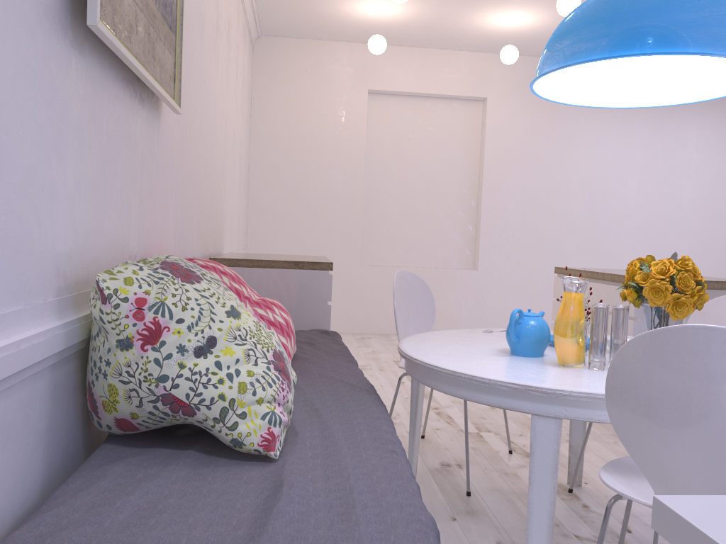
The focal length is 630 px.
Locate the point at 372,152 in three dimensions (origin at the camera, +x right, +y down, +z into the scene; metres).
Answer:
(0.10, -1.24, 6.50)

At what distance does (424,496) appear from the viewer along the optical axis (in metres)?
2.41

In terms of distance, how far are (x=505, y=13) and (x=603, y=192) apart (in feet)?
7.61

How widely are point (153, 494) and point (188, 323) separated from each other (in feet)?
1.22

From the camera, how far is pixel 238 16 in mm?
4737

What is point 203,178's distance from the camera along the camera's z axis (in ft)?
10.8

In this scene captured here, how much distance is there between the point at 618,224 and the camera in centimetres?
668

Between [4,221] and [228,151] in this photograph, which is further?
[228,151]

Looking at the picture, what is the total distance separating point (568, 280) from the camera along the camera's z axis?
1.81 meters

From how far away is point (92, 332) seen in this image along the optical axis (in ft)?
4.63

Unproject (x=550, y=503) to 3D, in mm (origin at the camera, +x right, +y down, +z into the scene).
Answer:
(475, 588, 1593)

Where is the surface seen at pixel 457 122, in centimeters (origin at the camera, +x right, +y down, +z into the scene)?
(99, -157, 658)

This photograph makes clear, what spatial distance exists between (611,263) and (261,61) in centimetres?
418

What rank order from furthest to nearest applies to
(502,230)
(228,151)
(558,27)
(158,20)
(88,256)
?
(502,230) > (228,151) > (158,20) > (558,27) > (88,256)

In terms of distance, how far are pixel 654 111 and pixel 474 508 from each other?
5.70m

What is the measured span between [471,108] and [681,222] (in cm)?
258

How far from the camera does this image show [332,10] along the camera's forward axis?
5438 mm

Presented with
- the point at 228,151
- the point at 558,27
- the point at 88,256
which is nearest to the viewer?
the point at 88,256

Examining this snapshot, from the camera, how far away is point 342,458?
1.40 metres

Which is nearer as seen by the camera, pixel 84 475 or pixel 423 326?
pixel 84 475

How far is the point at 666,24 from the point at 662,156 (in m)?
5.90

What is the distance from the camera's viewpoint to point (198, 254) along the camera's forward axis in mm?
3236

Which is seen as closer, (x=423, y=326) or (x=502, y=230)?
(x=423, y=326)
